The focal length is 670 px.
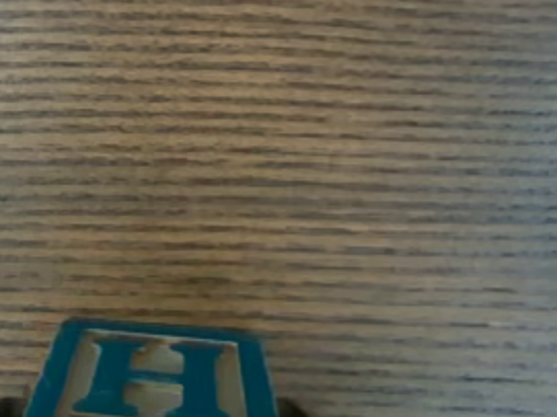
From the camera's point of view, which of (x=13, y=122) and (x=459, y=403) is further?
(x=459, y=403)

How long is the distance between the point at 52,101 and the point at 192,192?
2.4cm

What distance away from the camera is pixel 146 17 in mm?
89

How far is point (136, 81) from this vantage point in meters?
0.091

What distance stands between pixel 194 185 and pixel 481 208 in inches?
1.65

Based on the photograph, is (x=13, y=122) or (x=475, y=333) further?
(x=475, y=333)

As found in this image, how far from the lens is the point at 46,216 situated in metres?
0.094

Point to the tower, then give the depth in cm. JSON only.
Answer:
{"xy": [151, 415], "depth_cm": 7.7}

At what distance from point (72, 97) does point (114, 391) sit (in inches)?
1.58

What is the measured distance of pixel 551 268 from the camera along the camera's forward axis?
0.108 metres

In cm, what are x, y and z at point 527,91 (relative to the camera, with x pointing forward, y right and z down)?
(10.0, 3.4, -1.6)

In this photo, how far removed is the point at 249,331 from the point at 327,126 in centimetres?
3.3

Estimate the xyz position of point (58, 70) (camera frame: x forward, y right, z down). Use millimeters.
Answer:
(88, -30, -19)

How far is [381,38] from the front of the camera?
0.311ft

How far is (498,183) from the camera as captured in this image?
0.339 feet

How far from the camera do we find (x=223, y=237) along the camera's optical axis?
9.9 cm

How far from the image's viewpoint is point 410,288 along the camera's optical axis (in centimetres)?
10.6
